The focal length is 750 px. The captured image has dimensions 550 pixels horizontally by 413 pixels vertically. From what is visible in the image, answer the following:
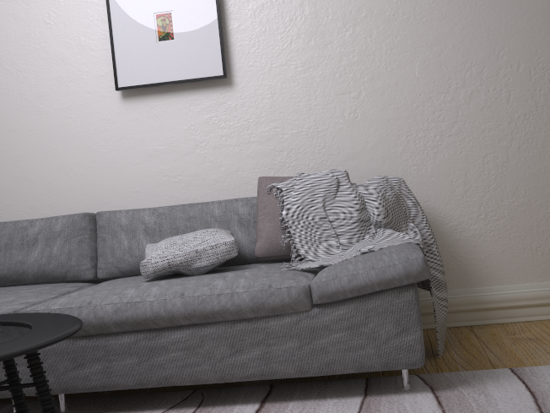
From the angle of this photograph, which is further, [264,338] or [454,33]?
[454,33]

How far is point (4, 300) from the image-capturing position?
3015 millimetres

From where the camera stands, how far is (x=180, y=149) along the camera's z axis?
12.6 ft

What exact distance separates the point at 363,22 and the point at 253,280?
62.9 inches

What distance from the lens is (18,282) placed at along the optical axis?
3.60 m

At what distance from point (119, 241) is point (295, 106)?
1.09 metres

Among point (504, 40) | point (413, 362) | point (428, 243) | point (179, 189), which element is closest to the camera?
point (413, 362)

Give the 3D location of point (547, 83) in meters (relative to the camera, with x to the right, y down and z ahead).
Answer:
(1.31, -0.59, 3.57)

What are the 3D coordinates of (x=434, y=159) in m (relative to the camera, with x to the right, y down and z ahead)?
(0.78, -0.23, 3.66)

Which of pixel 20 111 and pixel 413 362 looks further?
pixel 20 111

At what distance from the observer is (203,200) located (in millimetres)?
3840

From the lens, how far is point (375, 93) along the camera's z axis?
3.69 meters

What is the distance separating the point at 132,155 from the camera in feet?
12.7

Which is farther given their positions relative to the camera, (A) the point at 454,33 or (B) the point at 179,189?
(B) the point at 179,189

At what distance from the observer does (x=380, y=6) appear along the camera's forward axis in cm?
367

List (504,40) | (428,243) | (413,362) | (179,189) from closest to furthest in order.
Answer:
(413,362) → (428,243) → (504,40) → (179,189)

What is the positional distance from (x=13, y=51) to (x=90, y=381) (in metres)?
2.01

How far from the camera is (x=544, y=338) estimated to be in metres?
3.25

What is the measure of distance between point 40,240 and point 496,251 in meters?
2.20

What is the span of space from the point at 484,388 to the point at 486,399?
0.12 meters

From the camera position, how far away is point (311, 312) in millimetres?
2622

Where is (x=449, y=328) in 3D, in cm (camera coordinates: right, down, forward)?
(85, 60, 364)

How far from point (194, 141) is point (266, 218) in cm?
76
